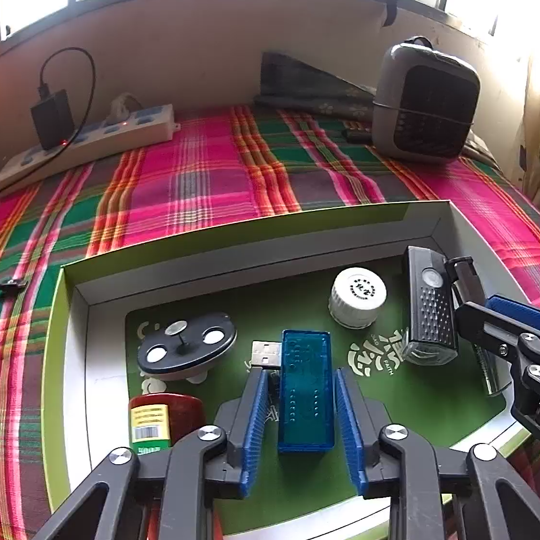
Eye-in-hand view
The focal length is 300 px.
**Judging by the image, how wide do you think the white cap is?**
2.5 cm

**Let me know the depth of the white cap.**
14.2 cm

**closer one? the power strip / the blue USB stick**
The blue USB stick

